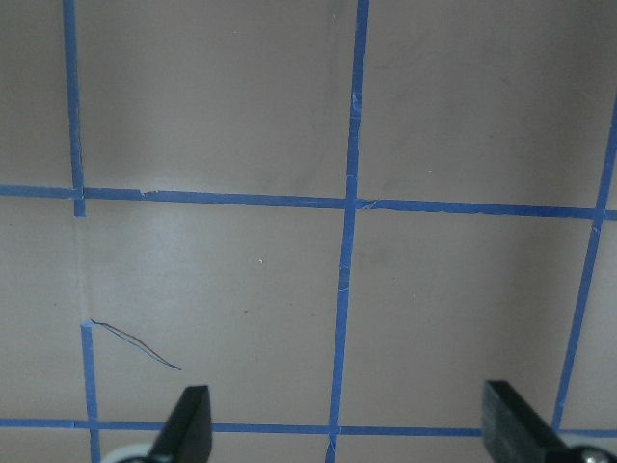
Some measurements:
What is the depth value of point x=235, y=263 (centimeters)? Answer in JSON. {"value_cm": 42.4}
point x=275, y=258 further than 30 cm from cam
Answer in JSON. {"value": true}
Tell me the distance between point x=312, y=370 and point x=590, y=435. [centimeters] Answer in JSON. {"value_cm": 31.4}
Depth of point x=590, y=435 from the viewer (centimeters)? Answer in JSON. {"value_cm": 48.4}
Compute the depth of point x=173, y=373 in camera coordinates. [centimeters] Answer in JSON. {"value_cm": 44.9}
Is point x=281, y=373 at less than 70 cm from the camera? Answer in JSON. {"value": true}
